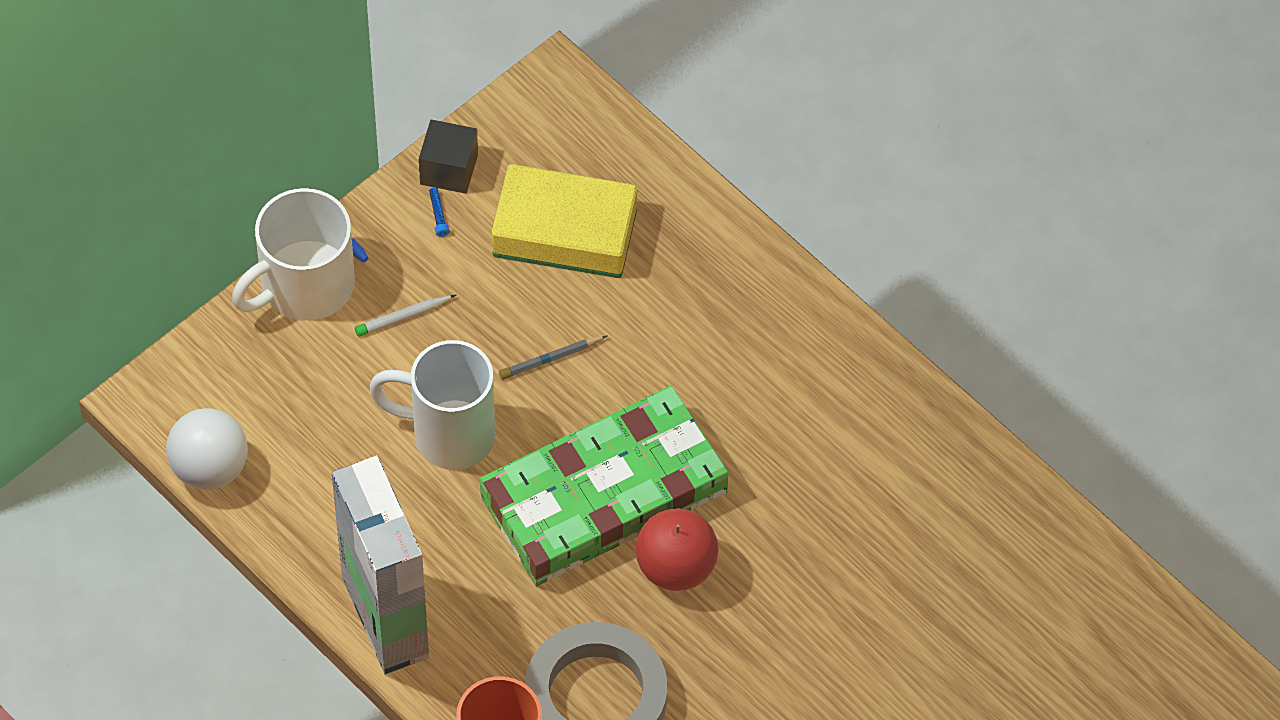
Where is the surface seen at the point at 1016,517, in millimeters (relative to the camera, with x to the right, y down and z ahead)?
(310, 130, 3881)

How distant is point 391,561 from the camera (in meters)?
3.65

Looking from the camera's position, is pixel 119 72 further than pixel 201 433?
Yes

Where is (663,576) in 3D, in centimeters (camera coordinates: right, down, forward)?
(1.9, 17.5, 380.4)

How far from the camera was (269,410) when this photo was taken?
3926 mm

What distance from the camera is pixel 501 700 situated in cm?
372.8

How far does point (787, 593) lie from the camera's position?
12.610 ft

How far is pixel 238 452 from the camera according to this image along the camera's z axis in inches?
151.58

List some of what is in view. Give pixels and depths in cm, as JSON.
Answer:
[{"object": "mug", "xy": [301, 257], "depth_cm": 399.7}]

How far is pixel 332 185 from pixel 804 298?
815mm

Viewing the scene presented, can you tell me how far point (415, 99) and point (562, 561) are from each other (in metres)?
1.08

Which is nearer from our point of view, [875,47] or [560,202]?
[560,202]

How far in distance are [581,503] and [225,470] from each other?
0.29 meters

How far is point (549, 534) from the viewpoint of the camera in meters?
3.83

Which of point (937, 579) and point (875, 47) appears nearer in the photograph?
point (937, 579)

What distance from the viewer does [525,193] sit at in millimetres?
3990

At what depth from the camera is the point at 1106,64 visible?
15.863 feet

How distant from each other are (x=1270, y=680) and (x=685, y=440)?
20.23 inches
